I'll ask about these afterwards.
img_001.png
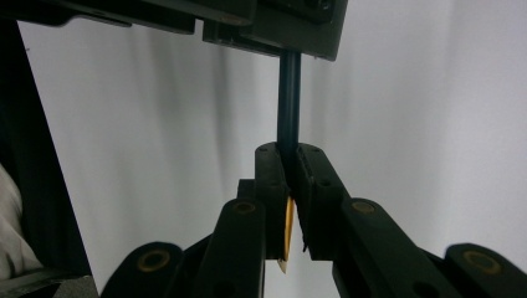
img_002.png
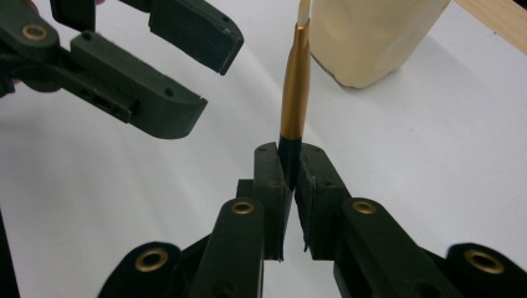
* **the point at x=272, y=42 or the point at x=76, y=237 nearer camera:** The point at x=76, y=237.
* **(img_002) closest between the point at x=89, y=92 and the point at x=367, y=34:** The point at x=89, y=92.
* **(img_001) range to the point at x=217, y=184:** 17.9cm.
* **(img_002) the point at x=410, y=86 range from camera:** 26.2cm.
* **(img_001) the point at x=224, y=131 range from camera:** 17.0cm.
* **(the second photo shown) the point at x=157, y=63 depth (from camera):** 26.8cm.
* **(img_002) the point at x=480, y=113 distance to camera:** 25.0cm.
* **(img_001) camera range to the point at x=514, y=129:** 17.0cm.
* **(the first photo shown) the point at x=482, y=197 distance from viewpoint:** 18.2cm.
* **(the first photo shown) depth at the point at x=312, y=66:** 16.0cm.
